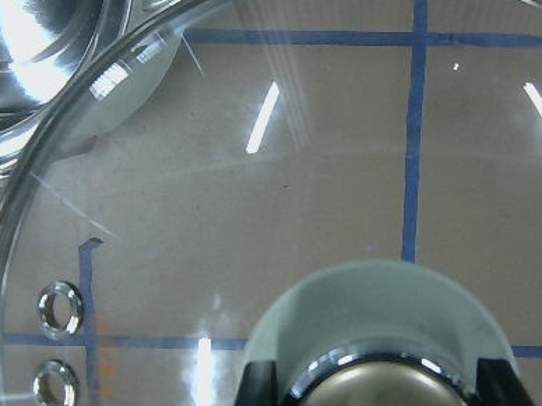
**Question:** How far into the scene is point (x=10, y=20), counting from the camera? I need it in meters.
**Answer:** I'd say 0.422 metres.

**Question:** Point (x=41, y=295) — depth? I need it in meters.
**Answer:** 0.238 metres, roughly.

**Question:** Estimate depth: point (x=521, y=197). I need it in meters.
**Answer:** It's 0.456 metres away.

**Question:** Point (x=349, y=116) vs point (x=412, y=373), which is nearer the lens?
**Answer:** Going with point (x=412, y=373).

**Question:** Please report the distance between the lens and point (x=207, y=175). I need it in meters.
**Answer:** Roughly 0.457 metres from the viewpoint.

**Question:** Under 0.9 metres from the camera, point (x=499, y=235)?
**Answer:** yep

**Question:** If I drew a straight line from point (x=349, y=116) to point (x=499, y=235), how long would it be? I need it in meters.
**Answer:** approx 0.141 metres

